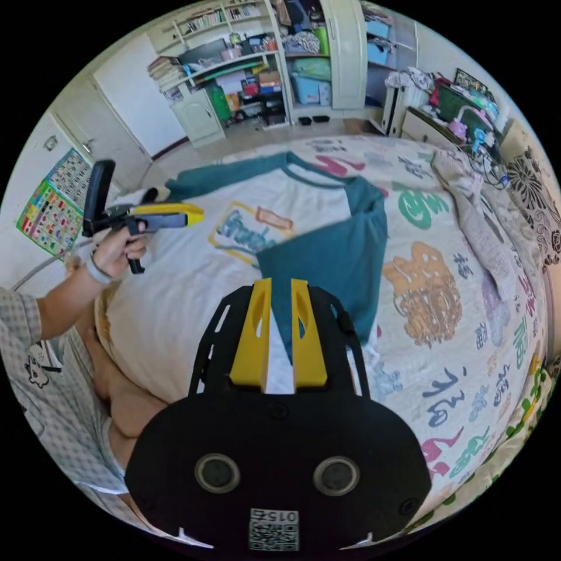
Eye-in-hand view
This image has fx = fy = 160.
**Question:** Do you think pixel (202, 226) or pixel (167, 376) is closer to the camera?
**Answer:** Pixel (167, 376).

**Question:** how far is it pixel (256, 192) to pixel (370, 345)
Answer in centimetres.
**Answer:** 35.3 cm.

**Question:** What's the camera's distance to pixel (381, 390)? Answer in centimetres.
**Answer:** 17.7 cm.

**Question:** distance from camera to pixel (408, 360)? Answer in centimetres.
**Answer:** 18.2 cm.

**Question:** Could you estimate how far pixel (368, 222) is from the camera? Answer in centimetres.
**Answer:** 25.1 cm.

